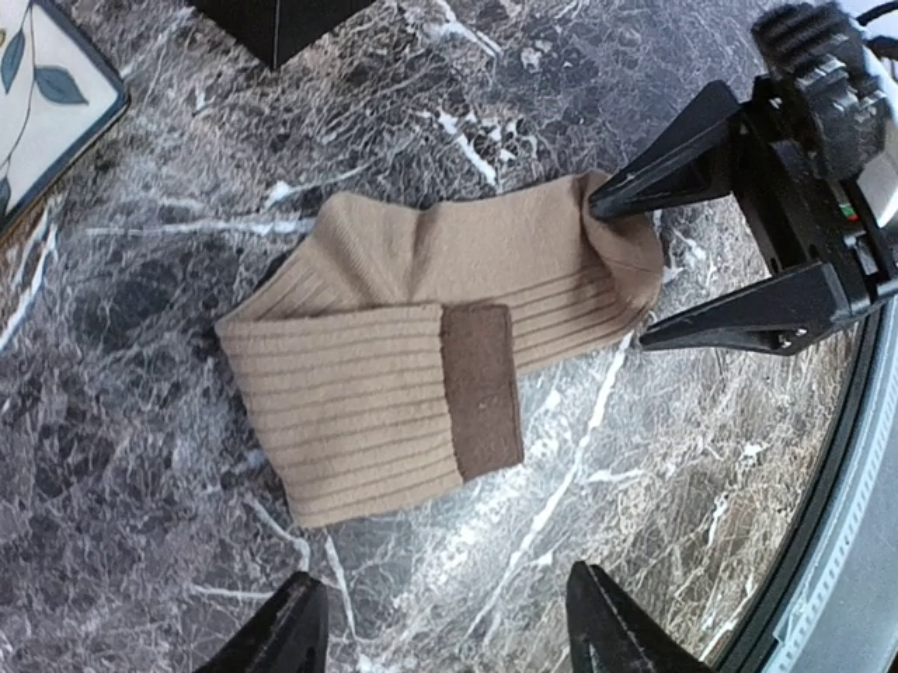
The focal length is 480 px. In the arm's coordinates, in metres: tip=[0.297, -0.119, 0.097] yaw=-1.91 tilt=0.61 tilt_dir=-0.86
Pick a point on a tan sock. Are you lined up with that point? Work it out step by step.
Tan sock: at (375, 356)
Spot straight below the gripper: (379, 512)
Gap right in the image ~ 0.000 m
Gap up in the image ~ 0.055 m
Image right, in the arm's axes = (cos(yaw), sin(yaw)) = (cos(-1.91), sin(-1.91)) = (-0.333, -0.943)
Image up, in the arm's axes = (-sin(yaw), cos(yaw)) = (0.943, -0.333)
Move = gap right * image right + gap up * image up = 0.000 * (-0.333, -0.943) + 0.055 * (0.943, -0.333) = (0.052, -0.018) m
New position = tip + move = (0.297, -0.119) + (0.052, -0.018) = (0.349, -0.137) m
Distance to move = sqrt(0.052**2 + (-0.018)**2) = 0.055 m
Lined up (within 0.02 m)? 0.055 >= 0.02, so no
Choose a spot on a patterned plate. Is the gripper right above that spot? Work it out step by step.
Patterned plate: at (63, 97)
Spot straight below the gripper: (379, 512)
Gap right in the image ~ -0.130 m
Gap up in the image ~ 0.154 m
Image right, in the arm's axes = (cos(yaw), sin(yaw)) = (cos(-1.91), sin(-1.91)) = (-0.333, -0.943)
Image up, in the arm's axes = (-sin(yaw), cos(yaw)) = (0.943, -0.333)
Move = gap right * image right + gap up * image up = -0.130 * (-0.333, -0.943) + 0.154 * (0.943, -0.333) = (0.189, 0.071) m
New position = tip + move = (0.297, -0.119) + (0.189, 0.071) = (0.486, -0.048) m
Distance to move = sqrt(0.189**2 + 0.071**2) = 0.202 m
Lined up (within 0.02 m)? 0.202 >= 0.02, so no
